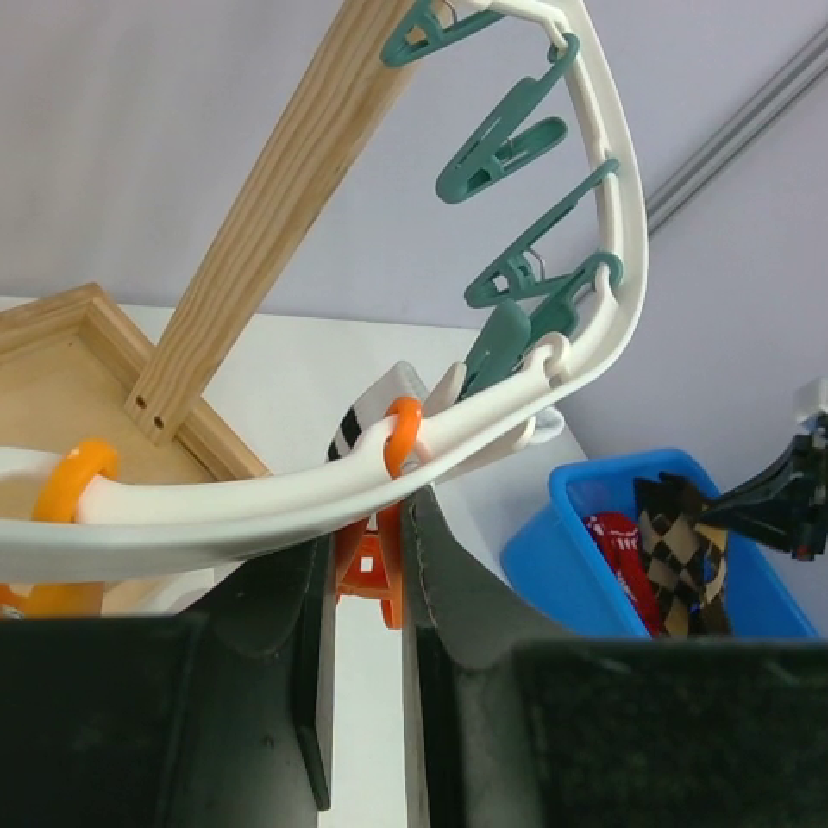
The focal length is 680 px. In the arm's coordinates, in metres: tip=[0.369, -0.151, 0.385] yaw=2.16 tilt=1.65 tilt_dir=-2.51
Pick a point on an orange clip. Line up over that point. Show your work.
Orange clip: at (364, 570)
Where the gripper would land: (368, 502)
Error right in the image ≈ -0.003 m
Error up in the image ≈ -0.019 m
Image right, in the arm's axes = (cos(yaw), sin(yaw)) = (cos(2.16), sin(2.16)) = (-0.556, 0.831)
Image up, in the arm's axes = (-sin(yaw), cos(yaw)) = (-0.831, -0.556)
Move = error right × image right + error up × image up = -0.003 × (-0.556, 0.831) + (-0.019) × (-0.831, -0.556) = (0.017, 0.008) m
Goal = tip + move = (0.369, -0.151) + (0.017, 0.008) = (0.386, -0.143) m
Distance to move = √(0.017² + 0.008²) = 0.019 m
Lined up before the move (within 0.02 m)? 0.019 < 0.02, so yes
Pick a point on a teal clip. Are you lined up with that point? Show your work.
Teal clip: at (490, 154)
Where the gripper would land: (368, 502)
Error right in the image ≈ 0.036 m
Error up in the image ≈ 0.162 m
Image right, in the arm's axes = (cos(yaw), sin(yaw)) = (cos(2.16), sin(2.16)) = (-0.556, 0.831)
Image up, in the arm's axes = (-sin(yaw), cos(yaw)) = (-0.831, -0.556)
Move = error right × image right + error up × image up = 0.036 × (-0.556, 0.831) + 0.162 × (-0.831, -0.556) = (-0.155, -0.060) m
Goal = tip + move = (0.369, -0.151) + (-0.155, -0.060) = (0.214, -0.211) m
Distance to move = √((-0.155)² + (-0.060)²) = 0.166 m
Lined up (within 0.02 m)? 0.166 ≥ 0.02, so no
